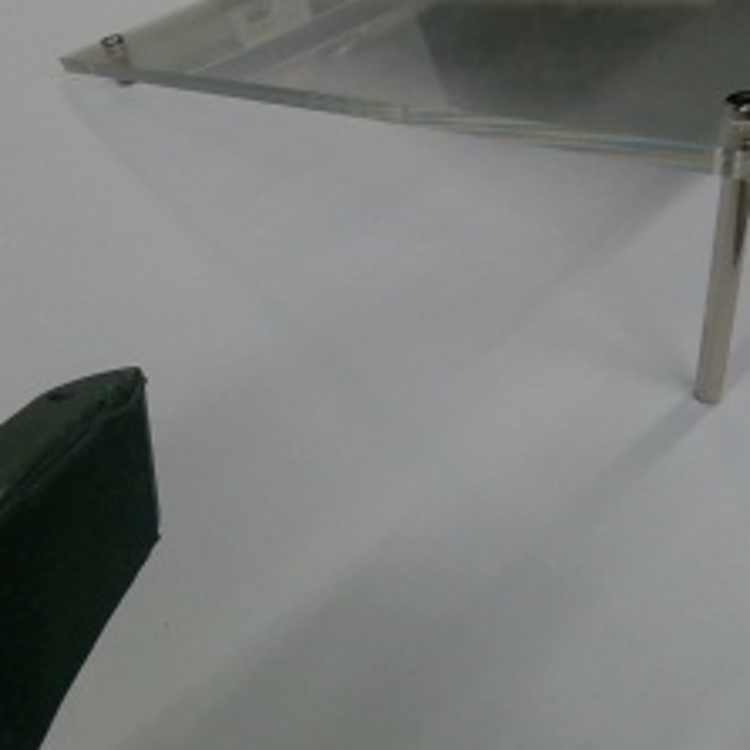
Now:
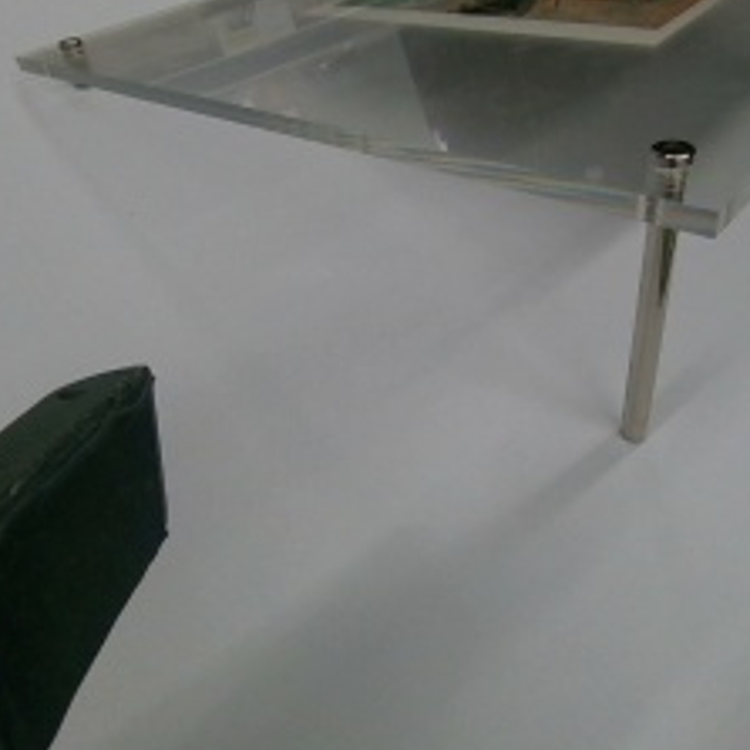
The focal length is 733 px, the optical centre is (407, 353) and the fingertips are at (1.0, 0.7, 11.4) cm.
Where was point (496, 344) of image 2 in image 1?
[562, 312]
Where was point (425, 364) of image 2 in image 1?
[492, 336]
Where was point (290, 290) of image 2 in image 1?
[351, 270]
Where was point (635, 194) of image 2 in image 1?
[712, 148]
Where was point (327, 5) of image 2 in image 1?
out of view
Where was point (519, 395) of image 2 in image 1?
[589, 362]
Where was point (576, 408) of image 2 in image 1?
[648, 372]
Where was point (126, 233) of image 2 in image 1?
[183, 224]
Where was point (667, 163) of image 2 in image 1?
[742, 115]
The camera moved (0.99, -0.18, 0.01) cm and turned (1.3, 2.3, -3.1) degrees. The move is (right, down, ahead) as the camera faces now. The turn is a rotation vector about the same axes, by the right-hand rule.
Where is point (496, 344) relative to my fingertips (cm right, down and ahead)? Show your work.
Same point in image 1: (562, 312)
Lens distortion: small
Without the rotation = (562, 312) rotated by (-1.3, -2.3, 3.1) degrees = (533, 336)
Disparity in x = 533 - 496 = 37 px
Pixels from centre = 533 - 407 = 126 px
Depth = (focal length * move right - pixels from centre * move ahead) / disparity = (733 * 0.99 - 126 * 0.01) / 37 = (725.67 - 1.26) / 37 = 724.41 / 37 = 19.6 cm
Right of the camera = (x - centre x) * depth / focal length = (496 - 407) * 19.6 / 733 = 2.4 cm
Down from the camera = (y - centre y) * depth / focal length = (344 - 353) * 19.6 / 733 = -0.2 cm
Offset = (right, down, depth) - fingertips = (2.4, -0.2, 19.6) - (1.0, 0.7, 11.4) = (1.4, -0.9, 8.2) cm
Is that point where the fingertips would close? no
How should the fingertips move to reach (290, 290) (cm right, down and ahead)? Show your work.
Same point in image 1: (351, 270)
Lens distortion: small
Without the rotation = (351, 270) rotated by (-1.3, -2.3, 3.1) degrees = (326, 283)
Disparity in x = 326 - 290 = 36 px
Pixels from centre = 326 - 407 = -81 px
Depth = (focal length * move right - pixels from centre * move ahead) / disparity = (733 * 0.99 - (-81) * 0.01) / 36 = (725.67 - (-0.81)) / 36 = 726.48 / 36 = 20.2 cm
Right of the camera = (x - centre x) * depth / focal length = (290 - 407) * 20.2 / 733 = -3.2 cm
Down from the camera = (y - centre y) * depth / focal length = (290 - 353) * 20.2 / 733 = -1.7 cm
Offset = (right, down, depth) - fingertips = (-3.2, -1.7, 20.2) - (1.0, 0.7, 11.4) = (-4.2, -2.4, 8.8) cm
Is that point where the fingertips would close? no
